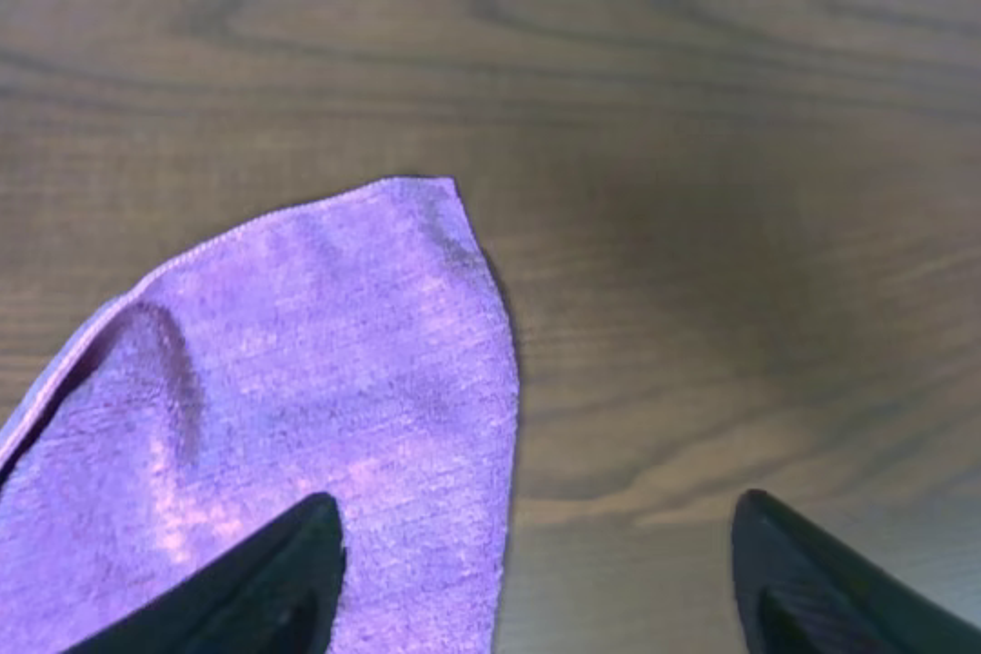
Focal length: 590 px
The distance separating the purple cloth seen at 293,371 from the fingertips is 18.7 cm.
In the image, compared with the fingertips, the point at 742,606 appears lower.
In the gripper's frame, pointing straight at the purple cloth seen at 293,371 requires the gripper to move down.
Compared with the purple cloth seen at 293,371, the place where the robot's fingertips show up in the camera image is lower.
